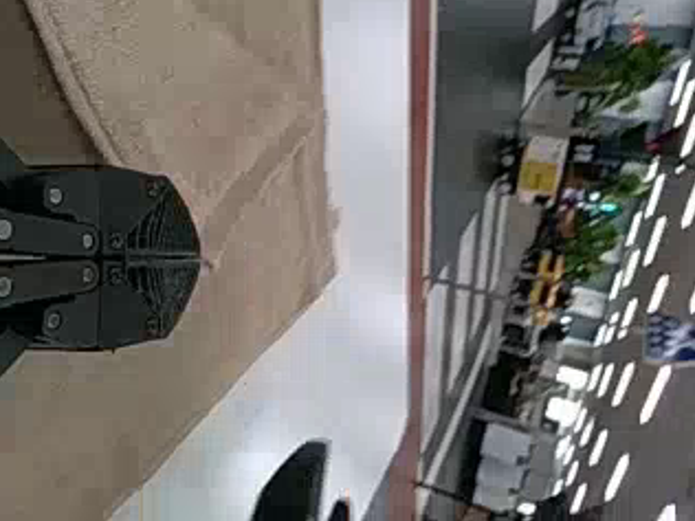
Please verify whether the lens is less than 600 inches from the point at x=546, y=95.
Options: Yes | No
Yes
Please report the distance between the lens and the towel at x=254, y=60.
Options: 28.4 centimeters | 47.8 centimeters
28.4 centimeters
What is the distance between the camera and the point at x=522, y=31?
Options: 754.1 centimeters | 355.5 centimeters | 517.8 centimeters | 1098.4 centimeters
517.8 centimeters
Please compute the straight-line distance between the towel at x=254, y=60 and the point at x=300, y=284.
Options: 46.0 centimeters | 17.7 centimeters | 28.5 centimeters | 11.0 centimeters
17.7 centimeters
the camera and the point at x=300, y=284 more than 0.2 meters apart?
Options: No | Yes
Yes
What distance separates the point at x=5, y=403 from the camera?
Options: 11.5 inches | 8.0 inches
8.0 inches
